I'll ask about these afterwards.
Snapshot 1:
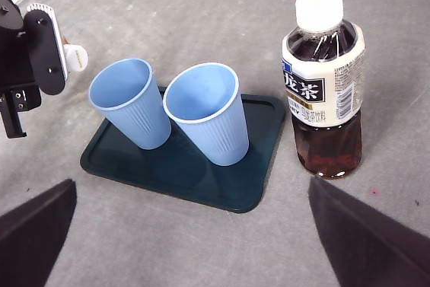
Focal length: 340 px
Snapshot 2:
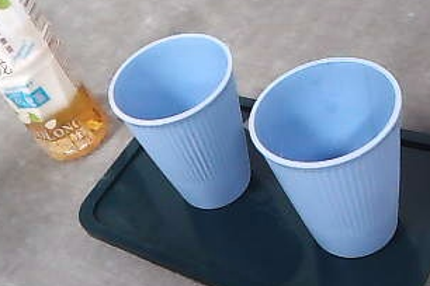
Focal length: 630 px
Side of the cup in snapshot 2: right.
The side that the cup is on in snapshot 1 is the left.
